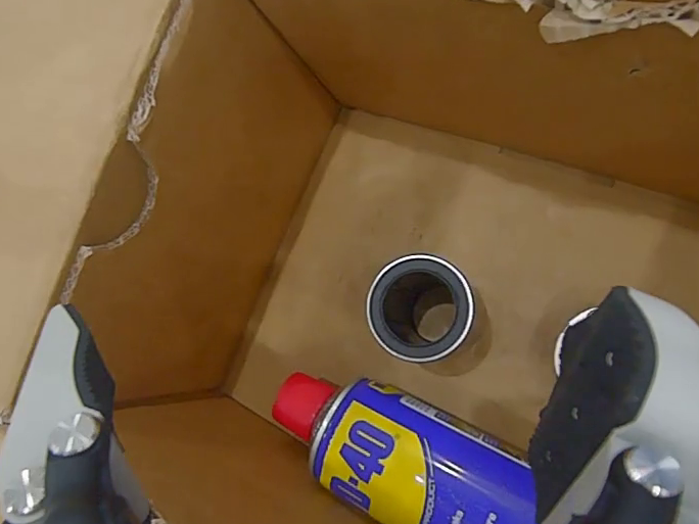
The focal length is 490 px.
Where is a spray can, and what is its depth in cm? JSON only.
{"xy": [397, 458], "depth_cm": 23.1}
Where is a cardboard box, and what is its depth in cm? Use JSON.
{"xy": [183, 135], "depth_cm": 22.7}
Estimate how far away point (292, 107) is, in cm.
28.8
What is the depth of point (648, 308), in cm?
8.1
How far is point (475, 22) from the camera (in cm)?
17.5
